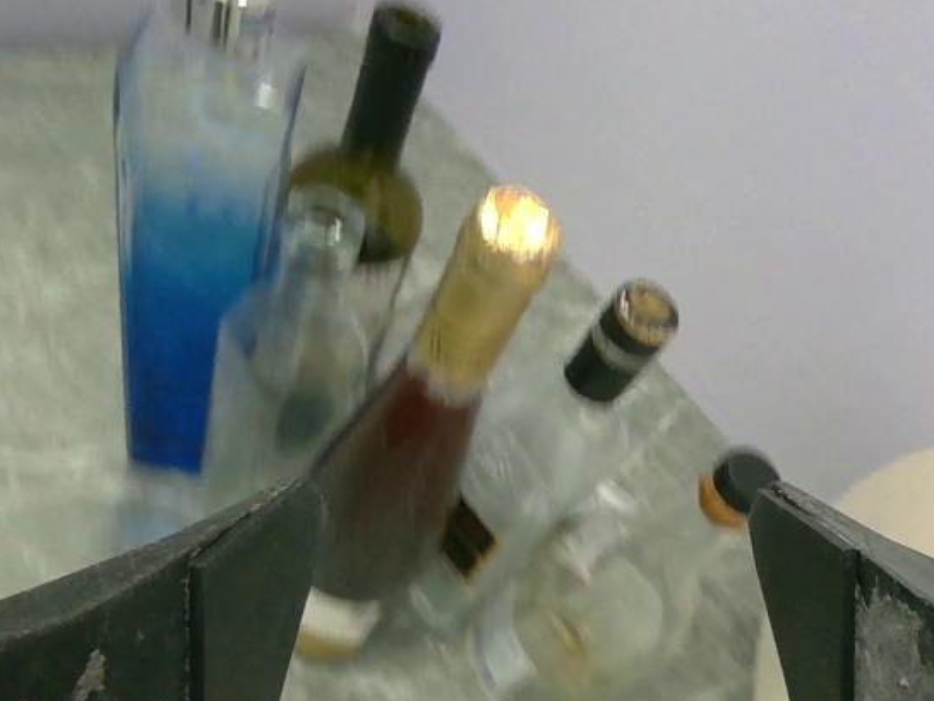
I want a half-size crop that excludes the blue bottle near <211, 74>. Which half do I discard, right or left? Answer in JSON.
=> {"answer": "left"}
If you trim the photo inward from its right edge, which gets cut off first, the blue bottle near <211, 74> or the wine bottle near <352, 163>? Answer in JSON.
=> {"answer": "the wine bottle"}
